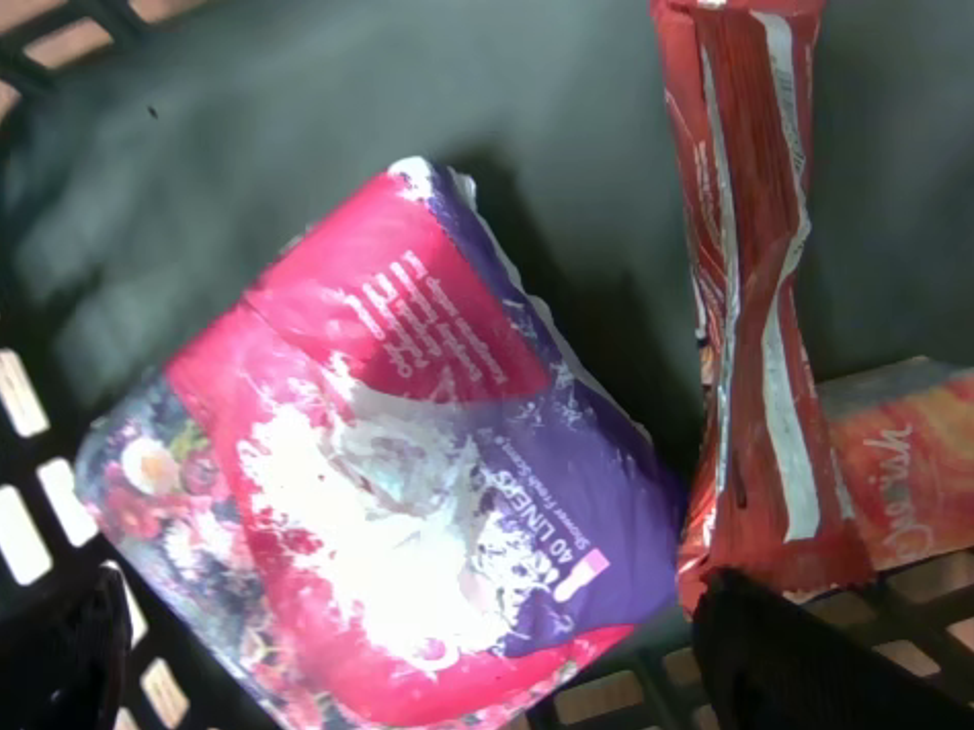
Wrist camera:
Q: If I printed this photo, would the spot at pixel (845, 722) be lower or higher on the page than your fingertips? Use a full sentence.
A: In the photo, the spot at pixel (845, 722) appears lower than the fingertips.
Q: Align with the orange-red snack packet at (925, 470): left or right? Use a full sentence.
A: Relative to my fingers, the orange-red snack packet at (925, 470) is on my right.
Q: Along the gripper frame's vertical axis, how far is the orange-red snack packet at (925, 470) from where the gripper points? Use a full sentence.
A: The TCP, moving up or down in the tool frame to center on the orange-red snack packet at (925, 470), needs to go 3.7 cm down.
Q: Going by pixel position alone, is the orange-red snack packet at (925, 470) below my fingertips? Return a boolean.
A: False.
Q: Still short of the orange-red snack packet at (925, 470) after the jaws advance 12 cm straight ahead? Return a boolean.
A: False
